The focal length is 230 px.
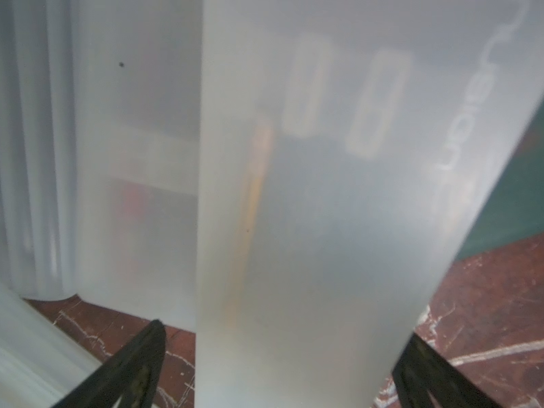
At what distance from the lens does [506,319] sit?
0.395 ft

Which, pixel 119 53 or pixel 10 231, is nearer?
pixel 119 53

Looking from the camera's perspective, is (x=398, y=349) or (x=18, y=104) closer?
(x=398, y=349)

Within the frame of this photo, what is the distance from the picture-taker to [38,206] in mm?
122

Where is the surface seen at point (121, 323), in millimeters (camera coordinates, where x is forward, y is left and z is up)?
(144, 94, -69)

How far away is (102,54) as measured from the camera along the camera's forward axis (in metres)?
0.09

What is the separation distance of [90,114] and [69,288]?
9.1 centimetres

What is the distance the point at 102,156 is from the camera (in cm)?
9.8

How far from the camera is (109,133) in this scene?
0.09 metres

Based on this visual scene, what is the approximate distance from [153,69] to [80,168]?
0.173 ft

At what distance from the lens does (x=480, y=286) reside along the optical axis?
0.12 meters

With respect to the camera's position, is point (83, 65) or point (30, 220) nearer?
point (83, 65)

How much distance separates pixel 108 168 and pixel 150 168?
19 mm

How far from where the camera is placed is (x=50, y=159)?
0.382ft

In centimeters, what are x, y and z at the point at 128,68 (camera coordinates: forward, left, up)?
(8.7, 5.5, 4.8)

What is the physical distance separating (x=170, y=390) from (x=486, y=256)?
200 mm

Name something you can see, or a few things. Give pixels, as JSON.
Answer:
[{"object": "frosted translucent oblong pencil case", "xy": [324, 211]}]

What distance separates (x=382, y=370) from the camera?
0.07 metres
